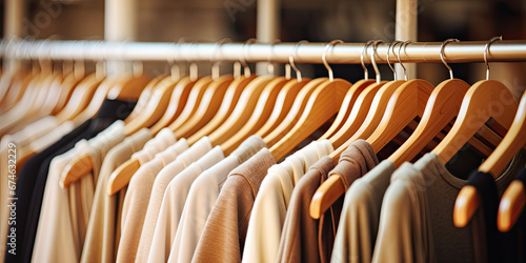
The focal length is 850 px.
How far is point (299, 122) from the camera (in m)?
1.388
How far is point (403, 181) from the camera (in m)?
1.075
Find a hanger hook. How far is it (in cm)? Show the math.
Location: (486, 54)
Edges: (486, 79), (492, 38)
Size in the image = sqrt((492 - 486)**2 + (79 - 38)**2) = 41 px
True size ~ 6.0 cm
Depth = focal length * true size / size in the image = 850 * 6.0 / 41 = 124.4 cm
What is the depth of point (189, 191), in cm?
125.5
